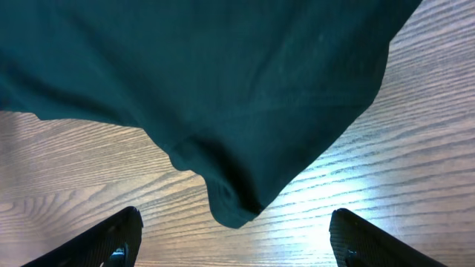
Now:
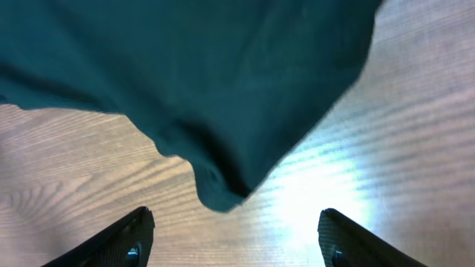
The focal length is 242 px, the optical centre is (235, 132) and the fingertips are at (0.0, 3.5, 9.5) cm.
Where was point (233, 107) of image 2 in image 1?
[247, 126]
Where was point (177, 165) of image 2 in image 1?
[189, 178]
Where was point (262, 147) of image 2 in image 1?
[274, 165]
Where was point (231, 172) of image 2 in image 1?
[243, 188]
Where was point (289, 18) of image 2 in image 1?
[306, 43]
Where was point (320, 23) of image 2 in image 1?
[336, 48]
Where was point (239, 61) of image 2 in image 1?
[255, 82]
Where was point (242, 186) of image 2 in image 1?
[254, 203]
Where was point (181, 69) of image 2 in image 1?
[199, 87]
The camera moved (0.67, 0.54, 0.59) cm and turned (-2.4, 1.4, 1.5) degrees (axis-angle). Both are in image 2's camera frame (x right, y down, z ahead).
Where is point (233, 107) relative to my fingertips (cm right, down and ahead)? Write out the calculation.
Match in image 1: (247, 126)
Lens distortion: small
Without the rotation = (247, 126) rotated by (2.4, -1.4, -1.5) degrees = (241, 116)
Shift in y = 116 - 107 = 9 px, too small to triangulate
Estimated depth ≈ 19.9 cm
Right of the camera = (x - centre x) × depth / focal length = (233 - 235) × 19.9 / 242 = -0.2 cm
Down from the camera = (y - centre y) × depth / focal length = (107 - 132) × 19.9 / 242 = -2.1 cm
Offset = (right, down, depth) - fingertips = (-0.2, -2.1, 19.9) - (0.0, 3.5, 9.5) = (-0.2, -5.6, 10.4) cm
Is that point where the fingertips would close? no
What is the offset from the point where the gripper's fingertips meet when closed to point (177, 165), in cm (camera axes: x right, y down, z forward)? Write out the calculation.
Match in image 1: (189, 178)
Lens distortion: small
Without the rotation = (189, 178) rotated by (2.4, -1.4, -1.5) degrees = (184, 169)
Shift in x = 184 - 177 = 7 px, too small to triangulate
Estimated depth ≈ 25.4 cm
Right of the camera = (x - centre x) × depth / focal length = (177 - 235) × 25.4 / 242 = -6.1 cm
Down from the camera = (y - centre y) × depth / focal length = (165 - 132) × 25.4 / 242 = 3.5 cm
Offset = (right, down, depth) - fingertips = (-6.1, 3.5, 25.4) - (0.0, 3.5, 9.5) = (-6.1, 0.0, 15.9) cm
Is that point where the fingertips would close? no
